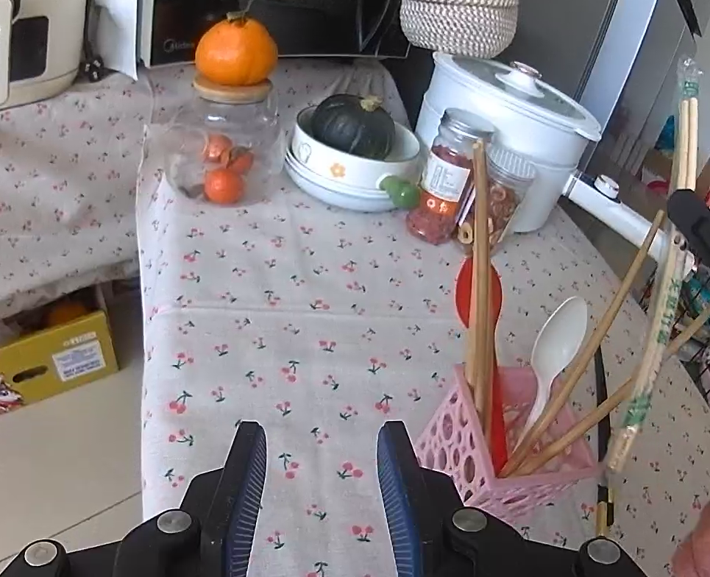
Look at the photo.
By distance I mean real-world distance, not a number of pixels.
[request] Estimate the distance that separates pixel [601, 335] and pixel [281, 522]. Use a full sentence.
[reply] Measured in 3D, the distance from pixel [601, 335] to pixel [281, 522] is 223 mm.
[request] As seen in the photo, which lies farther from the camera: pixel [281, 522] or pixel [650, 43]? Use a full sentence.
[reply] Of the two, pixel [281, 522] and pixel [650, 43], the farther is pixel [650, 43].
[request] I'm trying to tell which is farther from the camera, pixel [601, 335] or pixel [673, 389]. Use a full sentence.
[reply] Of the two, pixel [601, 335] and pixel [673, 389], the farther is pixel [673, 389].
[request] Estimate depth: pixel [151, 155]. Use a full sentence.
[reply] Looking through the camera, pixel [151, 155] is about 491 mm away.
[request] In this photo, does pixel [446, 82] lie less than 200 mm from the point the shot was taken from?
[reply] no
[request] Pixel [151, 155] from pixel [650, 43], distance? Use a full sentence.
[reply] A string stretched from pixel [151, 155] to pixel [650, 43] would measure 836 mm.
